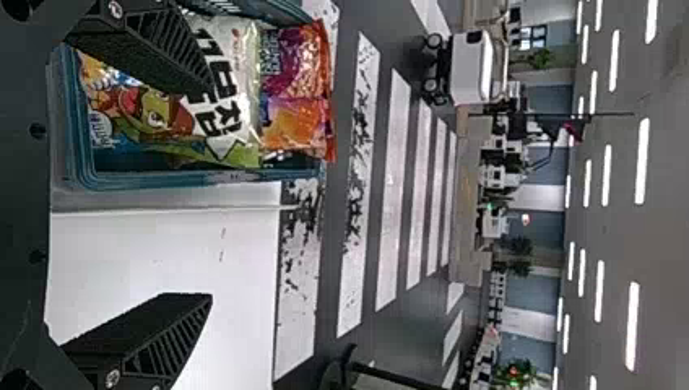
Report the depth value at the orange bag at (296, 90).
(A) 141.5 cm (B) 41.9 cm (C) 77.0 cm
B
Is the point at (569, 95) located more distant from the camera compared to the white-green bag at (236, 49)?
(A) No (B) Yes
B
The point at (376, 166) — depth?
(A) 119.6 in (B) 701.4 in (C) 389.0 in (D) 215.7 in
A
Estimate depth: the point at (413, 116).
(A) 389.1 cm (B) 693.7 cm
A
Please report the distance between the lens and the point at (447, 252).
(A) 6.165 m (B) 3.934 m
A
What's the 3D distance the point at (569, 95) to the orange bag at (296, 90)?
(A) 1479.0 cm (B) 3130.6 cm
A
